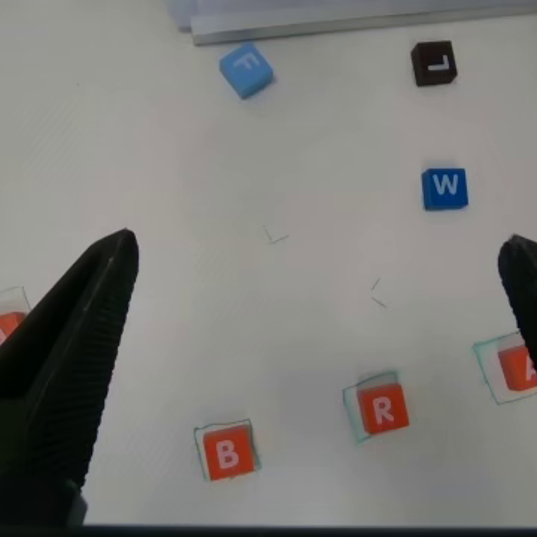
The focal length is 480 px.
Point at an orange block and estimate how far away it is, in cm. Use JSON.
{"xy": [384, 412], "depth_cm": 33.6}
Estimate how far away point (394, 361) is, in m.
0.357
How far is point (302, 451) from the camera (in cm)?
34.1
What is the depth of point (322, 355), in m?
0.352
